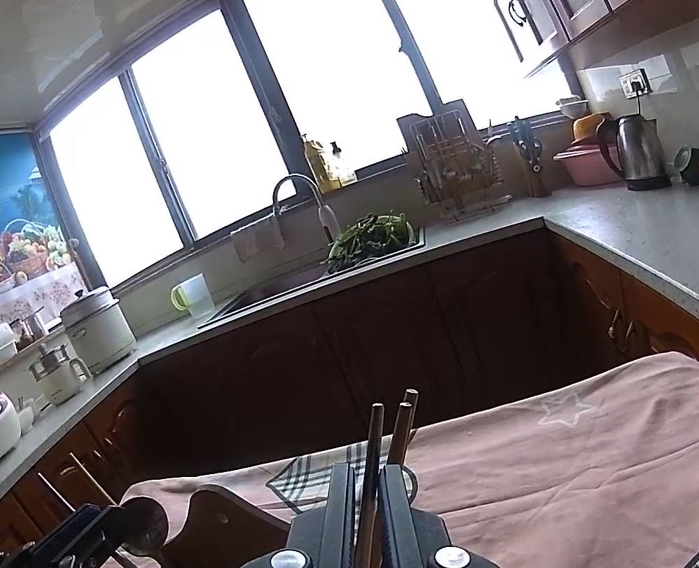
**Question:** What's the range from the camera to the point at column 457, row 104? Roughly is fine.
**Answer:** 149 centimeters.

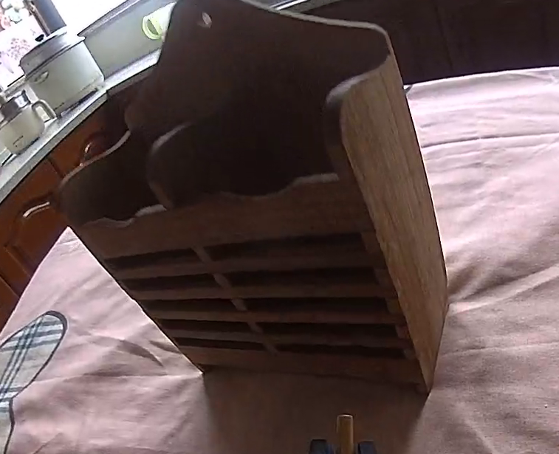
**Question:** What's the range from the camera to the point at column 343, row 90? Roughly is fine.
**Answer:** 12 centimeters.

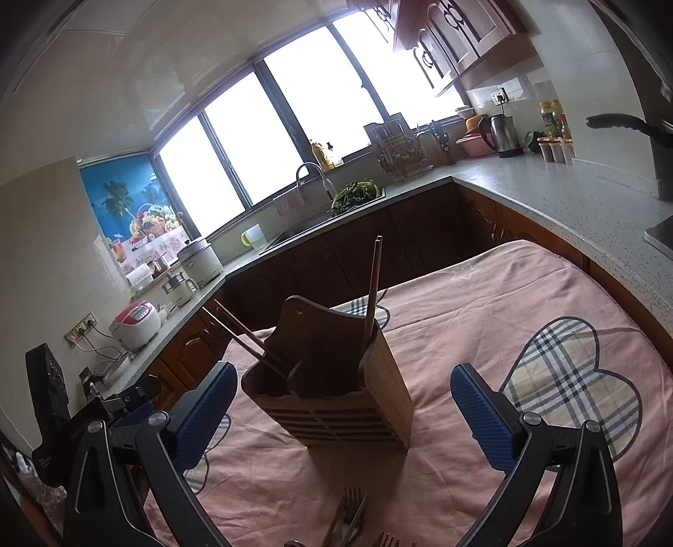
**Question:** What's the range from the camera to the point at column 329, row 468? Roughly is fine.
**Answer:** 25 centimeters.

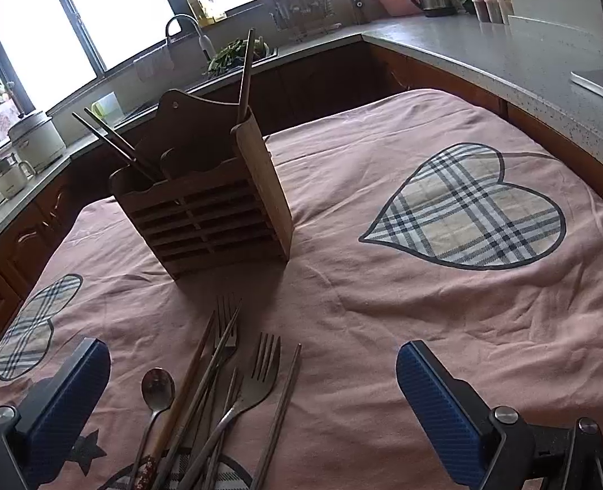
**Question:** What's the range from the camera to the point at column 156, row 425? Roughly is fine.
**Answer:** 23 centimeters.

